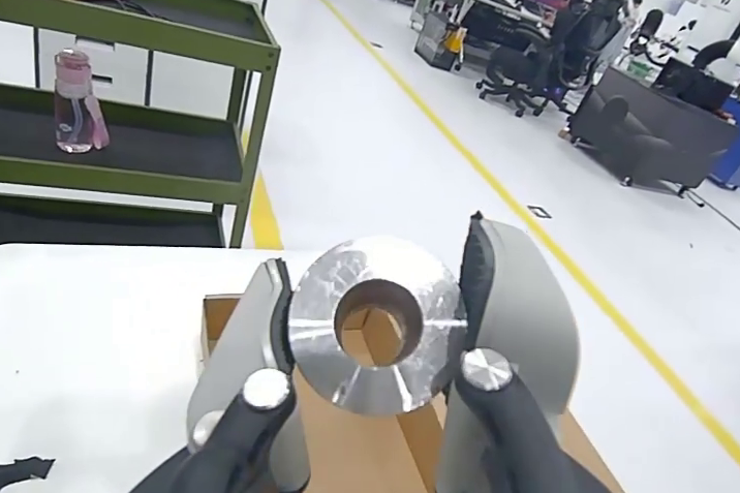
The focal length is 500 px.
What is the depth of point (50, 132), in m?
1.10
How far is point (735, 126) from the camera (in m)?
3.09
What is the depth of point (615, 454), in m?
1.40
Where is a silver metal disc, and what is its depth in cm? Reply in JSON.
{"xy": [390, 276], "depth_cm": 11.6}
